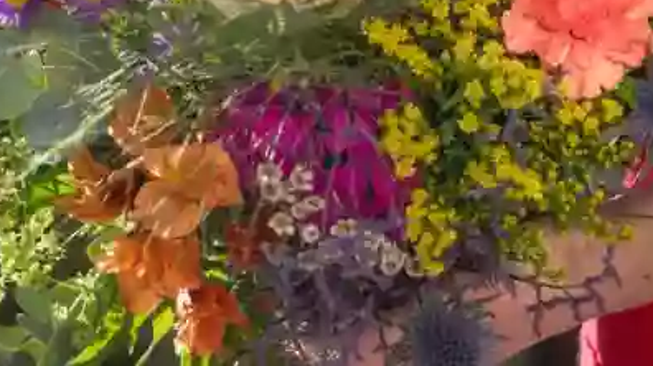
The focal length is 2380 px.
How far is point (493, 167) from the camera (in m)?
0.96
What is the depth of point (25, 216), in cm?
103.8
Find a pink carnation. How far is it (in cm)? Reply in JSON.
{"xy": [587, 10], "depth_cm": 95.4}
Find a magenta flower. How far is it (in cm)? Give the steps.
Pixel: (320, 145)
Edges: (230, 107), (409, 185)
Size in the image = √((409 - 230)² + (185 - 107)²) = 195 px
True size ≈ 7.9 cm
Depth = focal length · true size / size in the image = 2380 · 7.9 / 195 = 96.4 cm
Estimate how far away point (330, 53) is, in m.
0.97
